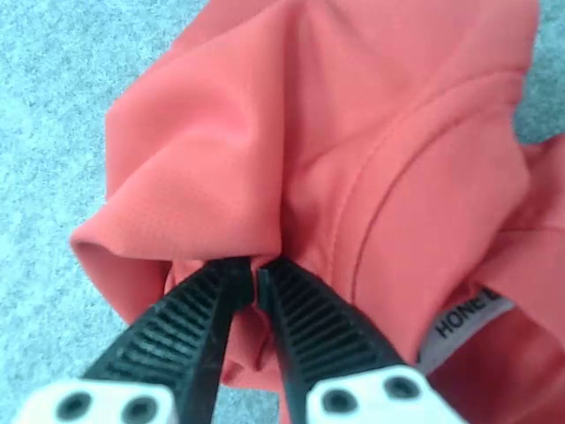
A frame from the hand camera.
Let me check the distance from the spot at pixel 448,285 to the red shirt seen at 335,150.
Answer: 4.9 centimeters
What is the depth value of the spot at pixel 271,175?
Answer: 11.6 centimeters
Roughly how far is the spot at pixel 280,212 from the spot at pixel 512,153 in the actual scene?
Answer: 6.4 centimeters
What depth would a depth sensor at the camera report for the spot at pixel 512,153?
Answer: 10.2 centimeters
